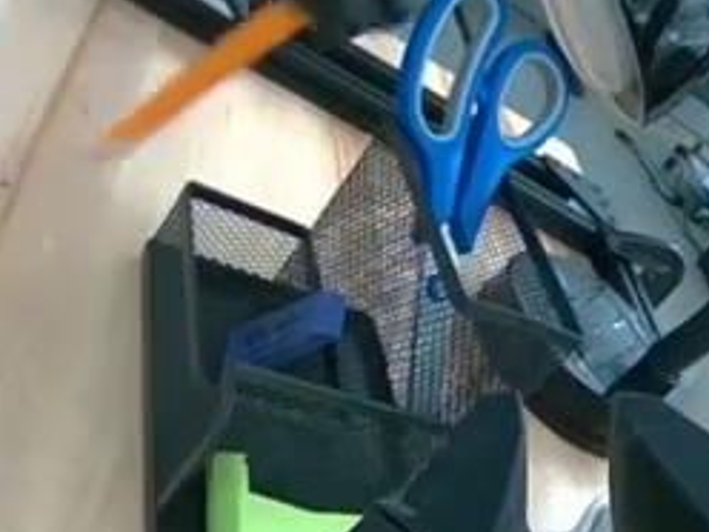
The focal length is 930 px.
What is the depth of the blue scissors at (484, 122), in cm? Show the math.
Physical size ≈ 6.1 cm
Opposite edges: (401, 65), (530, 155)
Size in the image = √((530 − 401)² + (155 − 65)²) = 157 px
Depth = focal length × physical size / size in the image = 930 × 6.1 / 157 = 36.1 cm
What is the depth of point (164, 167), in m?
0.405
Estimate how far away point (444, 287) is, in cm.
29.0
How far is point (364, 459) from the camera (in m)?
0.305
